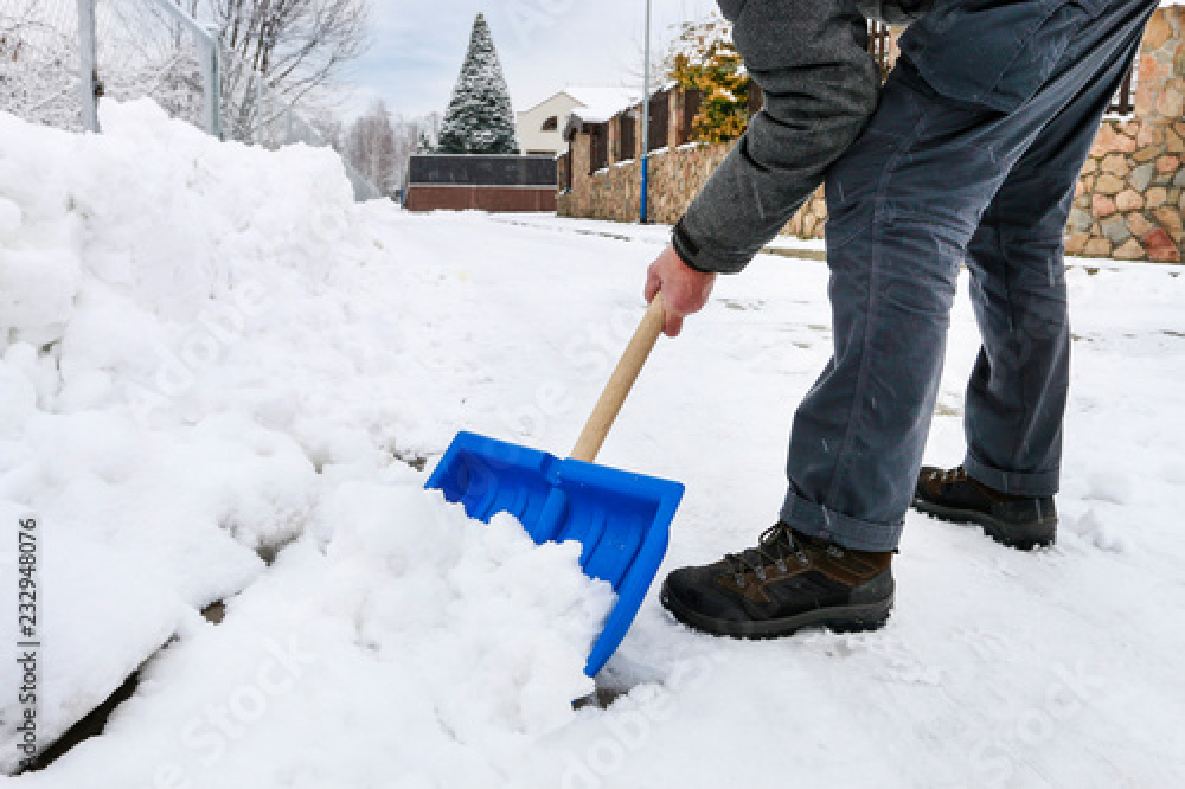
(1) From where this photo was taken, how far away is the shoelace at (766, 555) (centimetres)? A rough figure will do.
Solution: I'd estimate 141 cm.
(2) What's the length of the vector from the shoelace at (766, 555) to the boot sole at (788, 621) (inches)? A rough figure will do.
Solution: 4 in
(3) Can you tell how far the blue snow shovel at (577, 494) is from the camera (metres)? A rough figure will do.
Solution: I'd say 1.44 m.
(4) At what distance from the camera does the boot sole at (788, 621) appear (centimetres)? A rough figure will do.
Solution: Depth: 137 cm.
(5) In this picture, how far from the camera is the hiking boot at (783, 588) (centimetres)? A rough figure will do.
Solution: The camera is 137 cm from the hiking boot at (783, 588).
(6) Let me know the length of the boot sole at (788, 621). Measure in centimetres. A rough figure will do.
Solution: Around 31 cm long.
